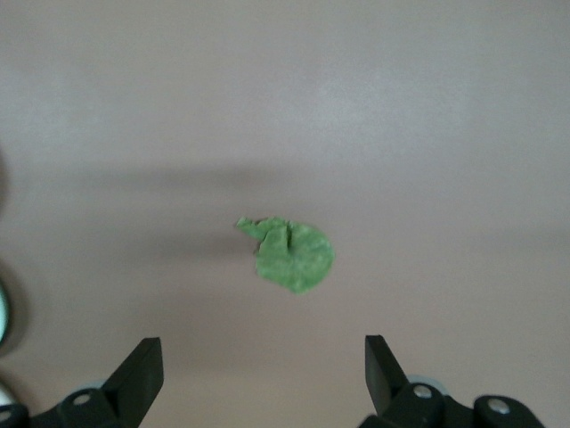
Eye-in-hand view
Prompt: Check whether the lettuce at (290,255) measures more than 0.06 m from side to side.
Response: yes

Prompt: distance camera the plate at (4,312)
A rough figure will do.
Response: 0.51 m

Prompt: The lettuce at (290,255) — how long is it? A rough figure will do.
Response: 0.14 m

Prompt: camera to the lettuce at (290,255) distance pls
A rough figure will do.
Response: 0.49 m

